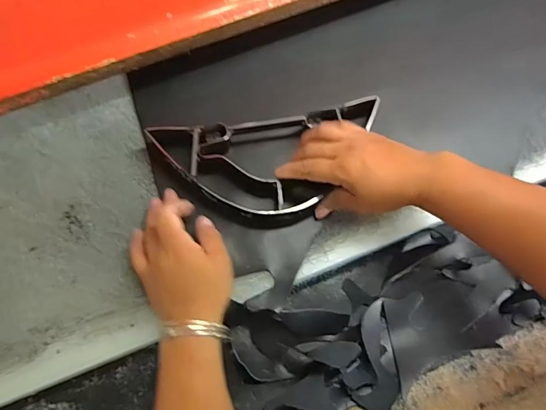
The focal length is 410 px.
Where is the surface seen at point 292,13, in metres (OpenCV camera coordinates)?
(0.024, -0.230, 0.493)

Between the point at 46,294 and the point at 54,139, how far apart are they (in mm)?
185

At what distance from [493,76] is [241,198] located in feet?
1.21

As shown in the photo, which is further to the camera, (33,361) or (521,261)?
(33,361)

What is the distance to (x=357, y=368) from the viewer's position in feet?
1.40

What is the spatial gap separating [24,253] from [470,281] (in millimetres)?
497

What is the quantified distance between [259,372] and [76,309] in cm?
20.3

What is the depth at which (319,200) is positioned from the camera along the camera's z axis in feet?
1.46

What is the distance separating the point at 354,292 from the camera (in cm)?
46.8

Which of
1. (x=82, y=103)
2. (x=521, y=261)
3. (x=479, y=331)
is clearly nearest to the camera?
(x=521, y=261)

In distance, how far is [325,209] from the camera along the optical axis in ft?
1.47

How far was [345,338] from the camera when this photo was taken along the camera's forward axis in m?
0.45

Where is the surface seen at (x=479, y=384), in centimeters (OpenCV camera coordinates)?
(21.7, 18.8, 42.5)

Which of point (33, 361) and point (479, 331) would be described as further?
point (479, 331)

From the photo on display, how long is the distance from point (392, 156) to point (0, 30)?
15.40 inches

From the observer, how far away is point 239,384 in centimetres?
42.7

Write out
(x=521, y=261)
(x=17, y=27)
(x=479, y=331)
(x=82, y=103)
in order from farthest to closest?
(x=82, y=103), (x=479, y=331), (x=17, y=27), (x=521, y=261)

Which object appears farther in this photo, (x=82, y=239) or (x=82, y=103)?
(x=82, y=103)

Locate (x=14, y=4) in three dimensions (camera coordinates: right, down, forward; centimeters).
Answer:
(-23.3, -18.0, 36.8)

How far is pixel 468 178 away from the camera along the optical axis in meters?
0.37

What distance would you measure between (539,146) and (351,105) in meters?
0.24

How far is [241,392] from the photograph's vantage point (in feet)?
1.40

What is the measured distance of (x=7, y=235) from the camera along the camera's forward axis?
444 mm
